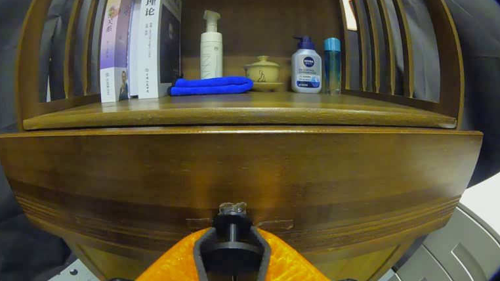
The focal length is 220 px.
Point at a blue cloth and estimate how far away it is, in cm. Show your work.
Location: (220, 85)
Edges: (171, 87), (253, 84)
Apparent size = √((253 - 171)² + (87 - 84)²) = 82 px
Actual size ≈ 13.3 cm
Depth = focal length × actual size / apparent size = 220 × 13.3 / 82 = 35.7 cm
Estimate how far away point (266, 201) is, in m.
0.152
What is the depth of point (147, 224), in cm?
16.1
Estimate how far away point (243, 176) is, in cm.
14.6
